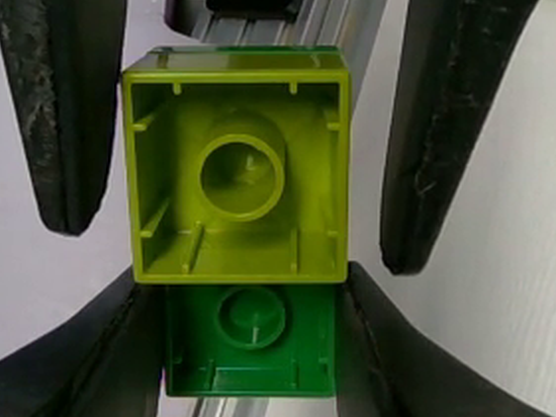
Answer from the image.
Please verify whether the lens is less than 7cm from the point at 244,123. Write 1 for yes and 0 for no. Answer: 0
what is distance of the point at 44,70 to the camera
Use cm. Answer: About 9.3cm.
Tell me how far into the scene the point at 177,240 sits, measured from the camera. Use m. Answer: Depth: 0.121m.
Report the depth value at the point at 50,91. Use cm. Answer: 9.5cm, roughly.
